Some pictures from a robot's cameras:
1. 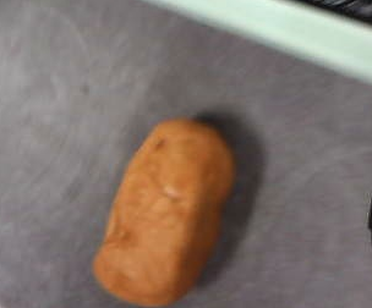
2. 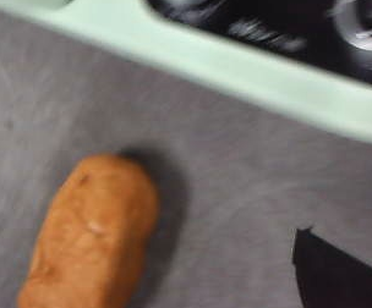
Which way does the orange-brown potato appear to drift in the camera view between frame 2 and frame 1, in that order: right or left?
right
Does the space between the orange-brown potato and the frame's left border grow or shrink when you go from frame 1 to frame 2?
shrink
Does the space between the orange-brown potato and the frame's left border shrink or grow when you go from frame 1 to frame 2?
shrink
